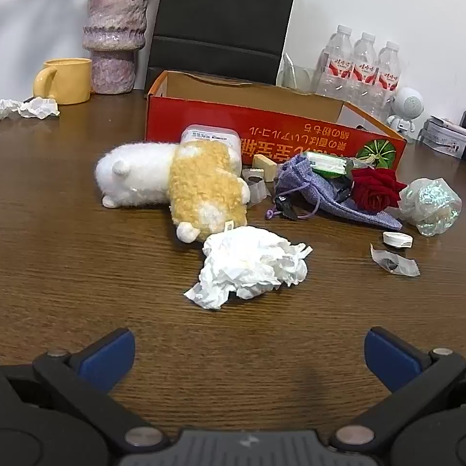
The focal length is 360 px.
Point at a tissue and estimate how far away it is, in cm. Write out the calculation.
Pixel: (248, 261)
Opposite edges: (234, 228), (255, 296)
Size in pixels = √((255 - 234)² + (296 - 228)²) = 71 px
Real size ≈ 4.8 cm
Depth = focal length · real size / size in pixels = 360 · 4.8 / 71 = 24.3 cm
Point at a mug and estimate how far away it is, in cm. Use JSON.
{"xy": [65, 78], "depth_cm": 52.2}
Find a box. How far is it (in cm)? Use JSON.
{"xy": [280, 124], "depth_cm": 40.0}
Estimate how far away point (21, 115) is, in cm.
46.7
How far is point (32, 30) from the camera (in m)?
0.622
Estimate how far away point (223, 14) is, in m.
0.587
